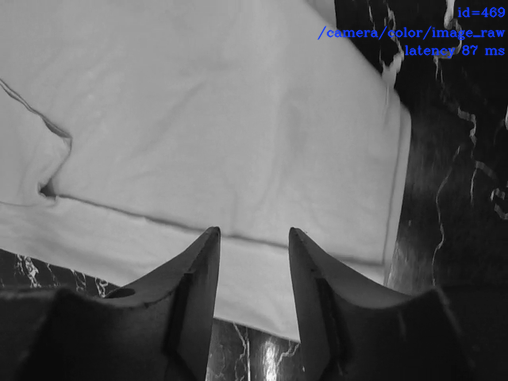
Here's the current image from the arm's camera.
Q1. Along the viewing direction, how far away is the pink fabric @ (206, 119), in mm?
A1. approximately 297 millimeters

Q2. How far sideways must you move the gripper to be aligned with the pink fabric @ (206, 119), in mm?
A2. 46 millimeters left

